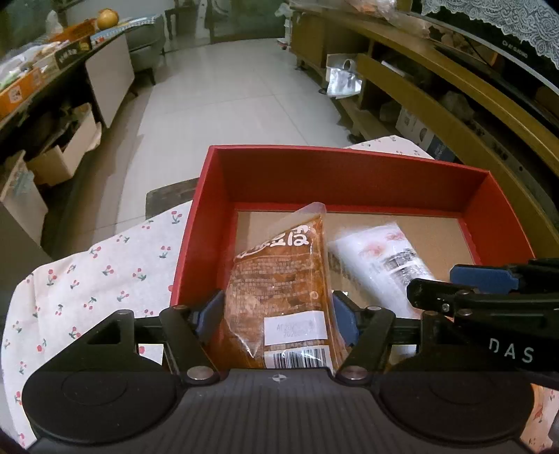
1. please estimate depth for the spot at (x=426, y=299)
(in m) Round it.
0.13 metres
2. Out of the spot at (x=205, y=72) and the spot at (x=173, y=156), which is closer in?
The spot at (x=173, y=156)
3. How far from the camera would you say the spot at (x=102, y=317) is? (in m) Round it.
0.18 metres
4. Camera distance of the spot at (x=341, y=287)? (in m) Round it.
0.21 metres
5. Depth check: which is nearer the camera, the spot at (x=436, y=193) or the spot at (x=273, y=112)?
The spot at (x=436, y=193)
